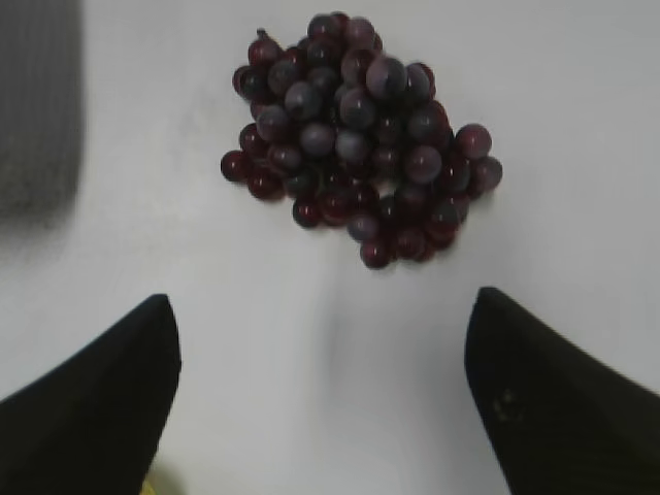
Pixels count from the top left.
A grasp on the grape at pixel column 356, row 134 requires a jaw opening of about 1.6 centimetres.
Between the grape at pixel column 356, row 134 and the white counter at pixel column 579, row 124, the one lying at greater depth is the white counter.
